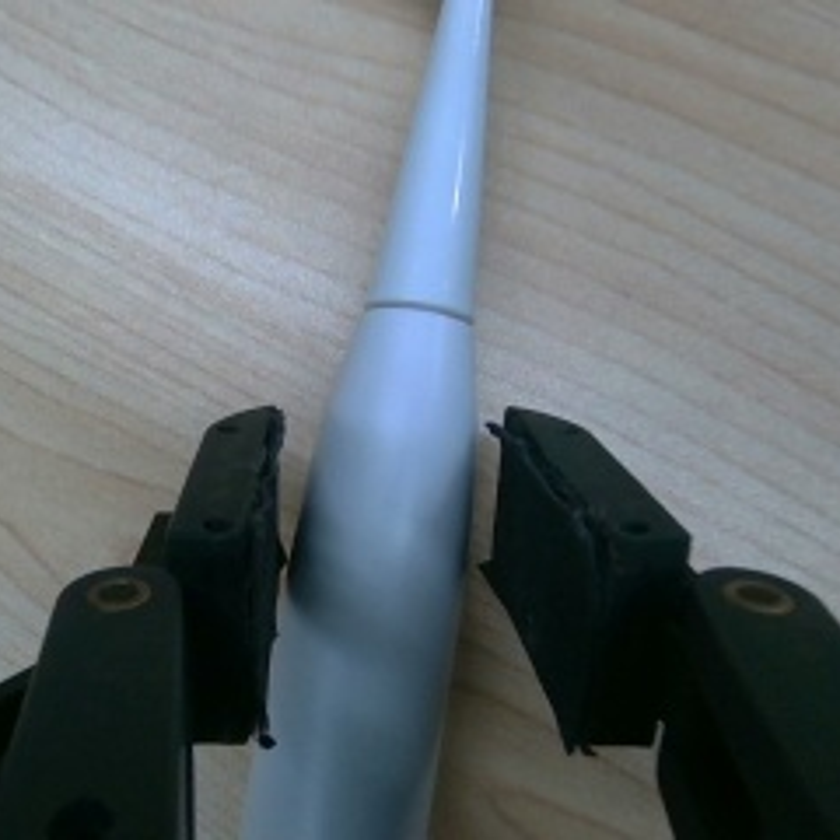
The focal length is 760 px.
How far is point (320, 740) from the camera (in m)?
0.085
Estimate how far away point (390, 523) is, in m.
0.088
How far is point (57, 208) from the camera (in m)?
0.126
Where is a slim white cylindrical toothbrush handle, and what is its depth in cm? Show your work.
Position in the image: (365, 652)
Edge pixels: (330, 413), (475, 437)
Size in the image = √((475 − 330)² + (437 − 413)²) = 147 px
Physical size ≈ 1.8 cm
Depth = focal length × physical size / size in the image = 760 × 1.8 / 147 = 9.3 cm
